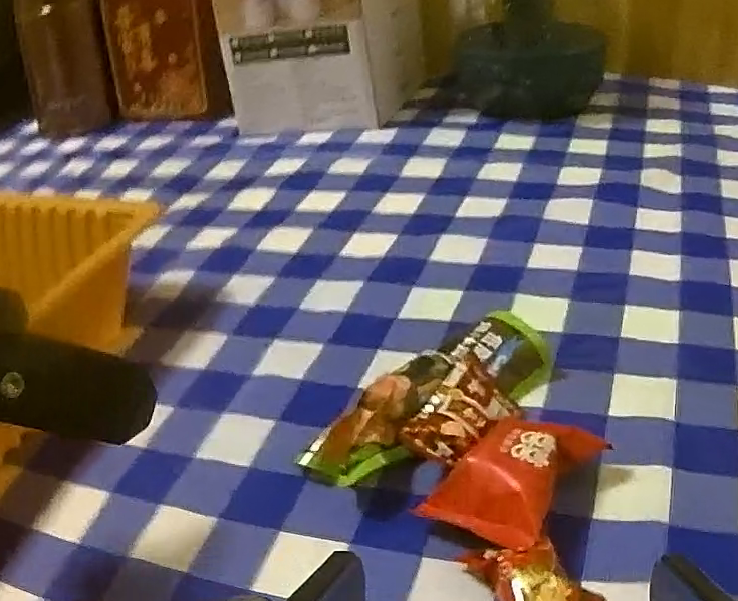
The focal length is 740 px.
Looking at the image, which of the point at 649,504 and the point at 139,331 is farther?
the point at 139,331

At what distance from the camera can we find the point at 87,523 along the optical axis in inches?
11.19

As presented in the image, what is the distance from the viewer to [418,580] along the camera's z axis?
0.786ft

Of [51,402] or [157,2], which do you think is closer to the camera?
[51,402]

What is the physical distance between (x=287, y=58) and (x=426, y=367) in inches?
15.24

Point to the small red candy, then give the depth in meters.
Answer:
[536,588], 0.211 meters

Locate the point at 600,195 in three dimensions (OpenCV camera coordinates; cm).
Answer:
(14.7, -7.0, 46.6)

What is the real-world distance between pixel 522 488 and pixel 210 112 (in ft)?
1.845

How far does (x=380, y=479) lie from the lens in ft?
0.929

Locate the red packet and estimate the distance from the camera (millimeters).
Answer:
[509,482], 237 millimeters

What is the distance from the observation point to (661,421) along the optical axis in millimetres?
286

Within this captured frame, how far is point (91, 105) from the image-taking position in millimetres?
721

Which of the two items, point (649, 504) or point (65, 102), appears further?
point (65, 102)

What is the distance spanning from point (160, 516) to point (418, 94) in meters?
0.494

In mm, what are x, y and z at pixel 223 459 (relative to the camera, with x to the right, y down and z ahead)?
(-62, 65, 305)

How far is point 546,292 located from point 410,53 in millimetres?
363

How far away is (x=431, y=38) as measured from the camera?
693mm

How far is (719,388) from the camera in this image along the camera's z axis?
0.976 ft

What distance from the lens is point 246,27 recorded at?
23.50 inches
